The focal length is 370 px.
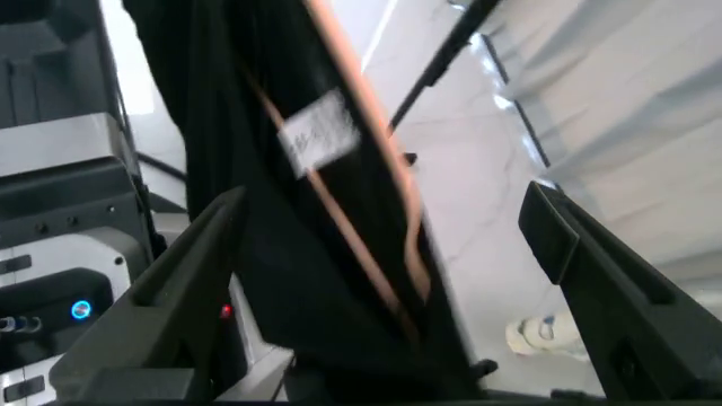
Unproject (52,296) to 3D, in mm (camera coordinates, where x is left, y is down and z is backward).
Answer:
(285, 87, -336)

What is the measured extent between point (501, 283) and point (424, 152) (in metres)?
0.535

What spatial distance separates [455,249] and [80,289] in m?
1.087

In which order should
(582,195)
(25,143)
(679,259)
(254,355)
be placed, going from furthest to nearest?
(582,195), (679,259), (254,355), (25,143)

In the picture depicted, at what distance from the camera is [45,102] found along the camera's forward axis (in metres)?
0.349

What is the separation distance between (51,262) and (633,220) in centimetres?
147.0

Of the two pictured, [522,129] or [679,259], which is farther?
[522,129]

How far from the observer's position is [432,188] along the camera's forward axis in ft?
4.301

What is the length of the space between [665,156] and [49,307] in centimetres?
144.4

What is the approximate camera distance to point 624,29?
1091 mm

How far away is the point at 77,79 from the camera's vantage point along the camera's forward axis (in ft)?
1.200

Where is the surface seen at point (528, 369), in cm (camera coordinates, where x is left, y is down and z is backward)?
(-54.3, 53.4, -115.6)

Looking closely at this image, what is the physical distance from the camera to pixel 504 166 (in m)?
1.438

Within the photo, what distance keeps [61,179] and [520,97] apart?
5.181 feet

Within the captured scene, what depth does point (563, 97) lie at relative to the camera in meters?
1.344

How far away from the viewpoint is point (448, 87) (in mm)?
1504

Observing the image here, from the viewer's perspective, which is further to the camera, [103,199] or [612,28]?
[612,28]

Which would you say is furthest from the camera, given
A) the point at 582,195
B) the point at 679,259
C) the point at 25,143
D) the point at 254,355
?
the point at 582,195

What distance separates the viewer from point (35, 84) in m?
0.352

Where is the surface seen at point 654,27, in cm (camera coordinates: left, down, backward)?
(-81.9, -48.3, -99.6)

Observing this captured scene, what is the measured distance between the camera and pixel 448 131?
1.426 meters

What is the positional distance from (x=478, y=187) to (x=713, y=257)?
676 mm
